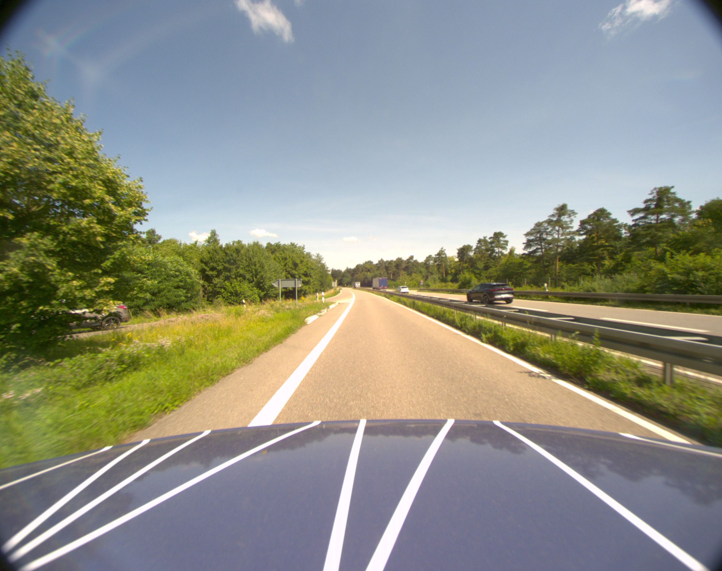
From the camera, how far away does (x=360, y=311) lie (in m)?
17.3

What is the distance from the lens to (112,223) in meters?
5.83

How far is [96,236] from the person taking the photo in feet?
17.1

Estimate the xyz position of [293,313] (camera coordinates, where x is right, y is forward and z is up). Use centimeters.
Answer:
(-380, 1452, -157)

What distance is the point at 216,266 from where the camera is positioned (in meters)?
35.2

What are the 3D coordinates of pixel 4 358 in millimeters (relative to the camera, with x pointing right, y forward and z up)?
(-7133, 5240, -1462)

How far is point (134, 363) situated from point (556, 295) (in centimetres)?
2193

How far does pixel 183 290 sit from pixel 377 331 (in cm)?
2506

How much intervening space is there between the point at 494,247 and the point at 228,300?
73443 millimetres

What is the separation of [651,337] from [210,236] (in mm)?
91508

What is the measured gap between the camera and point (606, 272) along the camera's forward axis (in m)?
56.3

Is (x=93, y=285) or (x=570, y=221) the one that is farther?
(x=570, y=221)

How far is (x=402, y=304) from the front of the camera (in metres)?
21.3

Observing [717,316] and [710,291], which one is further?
[710,291]

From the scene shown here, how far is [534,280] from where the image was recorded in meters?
60.9

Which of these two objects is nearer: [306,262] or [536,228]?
[306,262]

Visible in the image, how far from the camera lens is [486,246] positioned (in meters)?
78.6

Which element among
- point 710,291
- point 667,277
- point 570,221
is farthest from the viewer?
point 570,221

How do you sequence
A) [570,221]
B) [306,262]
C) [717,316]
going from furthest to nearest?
[570,221] → [306,262] → [717,316]

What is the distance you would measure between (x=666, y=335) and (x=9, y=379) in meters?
15.7

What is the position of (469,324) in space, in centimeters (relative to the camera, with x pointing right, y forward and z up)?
(343, 815, -126)

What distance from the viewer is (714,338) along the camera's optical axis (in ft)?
21.3

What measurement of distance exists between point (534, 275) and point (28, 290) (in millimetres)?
71499
